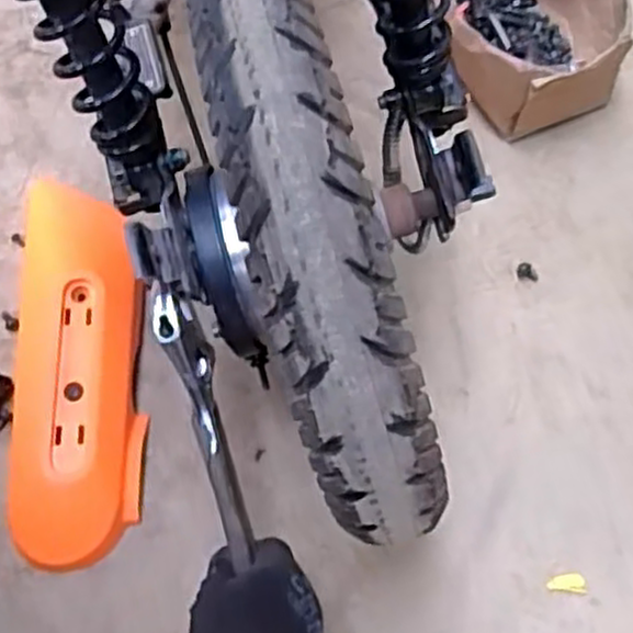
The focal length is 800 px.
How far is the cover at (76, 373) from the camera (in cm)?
66.0
